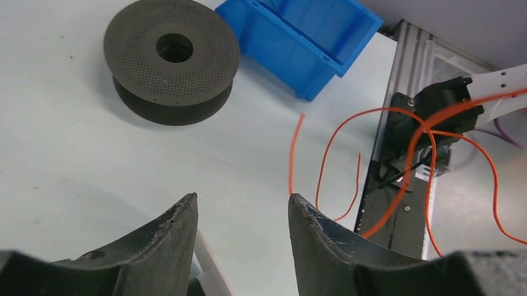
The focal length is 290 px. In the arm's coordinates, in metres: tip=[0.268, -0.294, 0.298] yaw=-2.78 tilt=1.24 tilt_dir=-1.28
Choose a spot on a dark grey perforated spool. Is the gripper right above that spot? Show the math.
Dark grey perforated spool: pixel (170, 42)
Spot straight below the gripper: (204, 247)
Gap right in the picture ≈ -0.069 m
Gap up in the picture ≈ 0.305 m
Picture right, in the arm's axes = (cos(yaw), sin(yaw)) = (cos(-2.78), sin(-2.78)) = (-0.935, -0.354)
Picture up, in the arm's axes = (-sin(yaw), cos(yaw)) = (0.354, -0.935)
Move = gap right * picture right + gap up * picture up = -0.069 * (-0.935, -0.354) + 0.305 * (0.354, -0.935) = (0.172, -0.261) m
Goal = tip + move = (0.268, -0.294) + (0.172, -0.261) = (0.440, -0.555) m
Distance to move = sqrt(0.172^2 + (-0.261)^2) = 0.313 m
Lined up (within 0.02 m)? 0.313 >= 0.02, so no
